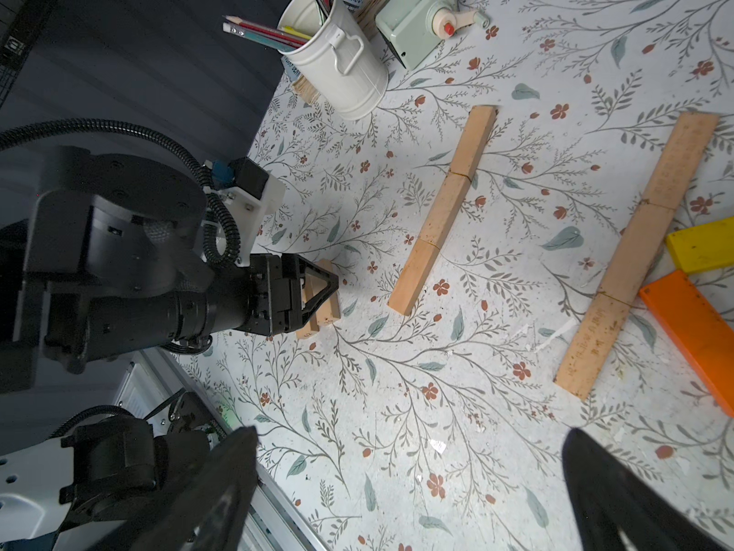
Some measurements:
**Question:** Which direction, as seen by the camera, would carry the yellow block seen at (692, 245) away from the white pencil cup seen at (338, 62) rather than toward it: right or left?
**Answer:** Right.

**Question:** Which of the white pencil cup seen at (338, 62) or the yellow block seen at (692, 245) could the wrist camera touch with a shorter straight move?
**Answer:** The yellow block.

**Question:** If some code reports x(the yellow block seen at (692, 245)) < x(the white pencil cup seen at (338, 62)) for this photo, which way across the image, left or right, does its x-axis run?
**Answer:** Left.

